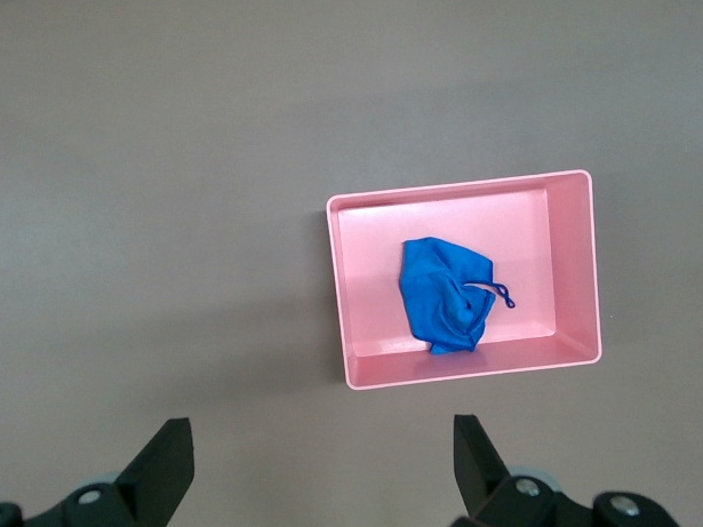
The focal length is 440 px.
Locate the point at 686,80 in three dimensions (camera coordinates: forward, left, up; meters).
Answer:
(0.608, -0.466, 0.254)

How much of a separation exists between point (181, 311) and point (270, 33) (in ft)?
1.337

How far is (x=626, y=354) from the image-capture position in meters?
0.644

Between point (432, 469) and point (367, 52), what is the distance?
60.9cm

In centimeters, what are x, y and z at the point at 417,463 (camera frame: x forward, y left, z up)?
(65.8, -9.9, -29.9)

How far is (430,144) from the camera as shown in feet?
2.020

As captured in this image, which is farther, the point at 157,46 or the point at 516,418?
the point at 516,418

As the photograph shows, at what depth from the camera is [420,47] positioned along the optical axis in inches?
23.76

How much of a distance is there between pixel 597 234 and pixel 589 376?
0.684ft

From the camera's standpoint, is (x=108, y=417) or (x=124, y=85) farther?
(x=108, y=417)

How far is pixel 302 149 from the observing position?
0.616 metres

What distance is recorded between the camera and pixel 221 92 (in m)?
0.608

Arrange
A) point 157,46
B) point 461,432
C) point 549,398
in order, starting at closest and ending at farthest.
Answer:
point 461,432 → point 157,46 → point 549,398

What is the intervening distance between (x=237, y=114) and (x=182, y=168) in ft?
0.352

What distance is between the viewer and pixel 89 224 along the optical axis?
2.047ft

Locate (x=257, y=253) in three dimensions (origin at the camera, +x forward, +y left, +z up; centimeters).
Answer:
(62.9, 13.3, 1.5)

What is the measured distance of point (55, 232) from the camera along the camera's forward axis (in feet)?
2.050

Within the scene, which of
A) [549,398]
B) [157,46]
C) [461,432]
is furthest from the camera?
[549,398]

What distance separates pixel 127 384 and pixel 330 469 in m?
0.325

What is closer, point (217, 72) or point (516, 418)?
point (217, 72)

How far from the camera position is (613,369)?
2.118 feet

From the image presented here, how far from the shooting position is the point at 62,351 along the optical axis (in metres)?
0.640

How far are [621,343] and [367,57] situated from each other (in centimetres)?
54.8
